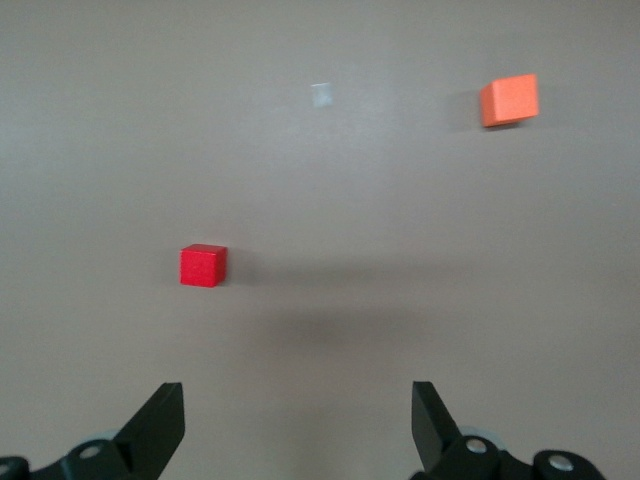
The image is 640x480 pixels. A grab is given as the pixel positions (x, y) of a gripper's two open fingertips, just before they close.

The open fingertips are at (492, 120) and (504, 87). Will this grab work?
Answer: No

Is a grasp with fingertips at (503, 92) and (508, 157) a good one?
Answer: No

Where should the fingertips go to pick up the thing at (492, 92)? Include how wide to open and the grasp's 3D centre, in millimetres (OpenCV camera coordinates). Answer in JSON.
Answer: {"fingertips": [[505, 139], [506, 65]], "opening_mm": 90, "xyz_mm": [232, -180, 489]}

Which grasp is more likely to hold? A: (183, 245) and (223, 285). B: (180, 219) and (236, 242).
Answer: A

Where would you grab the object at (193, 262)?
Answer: [[176, 259], [234, 265]]

